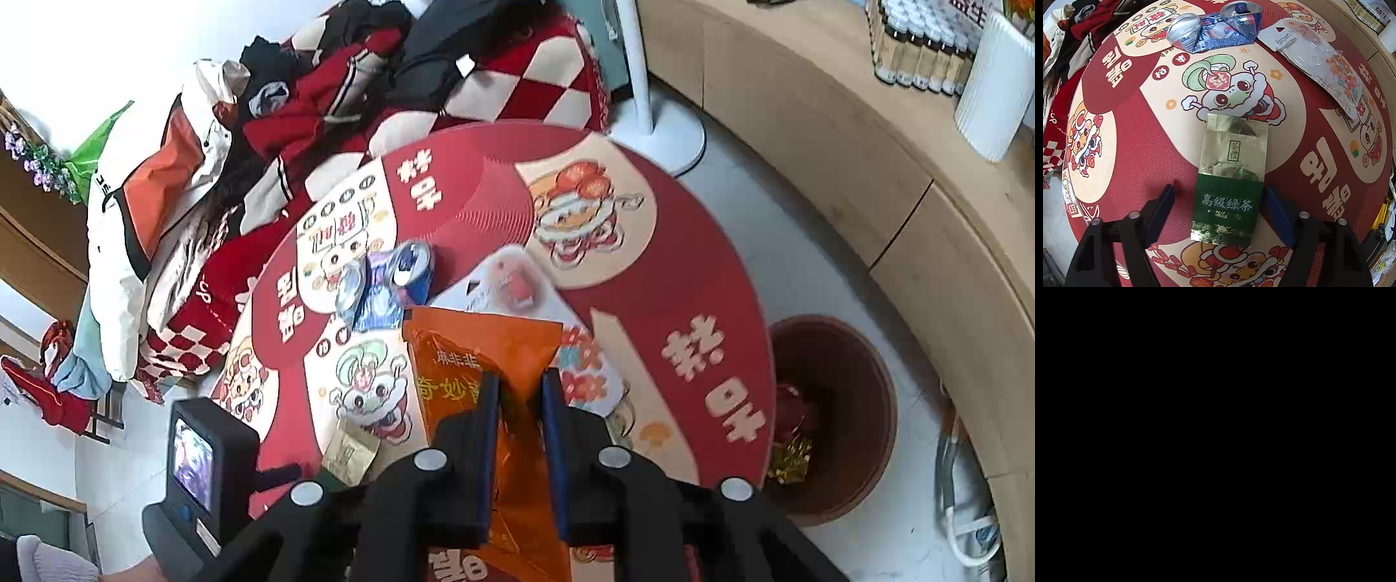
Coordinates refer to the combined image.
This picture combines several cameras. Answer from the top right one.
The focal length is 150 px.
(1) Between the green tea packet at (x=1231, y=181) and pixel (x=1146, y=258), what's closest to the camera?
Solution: pixel (x=1146, y=258)
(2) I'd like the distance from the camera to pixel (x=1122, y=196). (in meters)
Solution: around 0.123 m
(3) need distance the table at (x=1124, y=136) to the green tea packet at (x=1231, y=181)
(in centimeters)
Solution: around 11.9 cm
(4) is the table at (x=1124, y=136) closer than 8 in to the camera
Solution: yes
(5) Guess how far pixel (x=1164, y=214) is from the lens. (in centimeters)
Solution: around 8.7 cm
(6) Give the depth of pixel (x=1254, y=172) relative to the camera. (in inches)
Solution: around 4.5 in
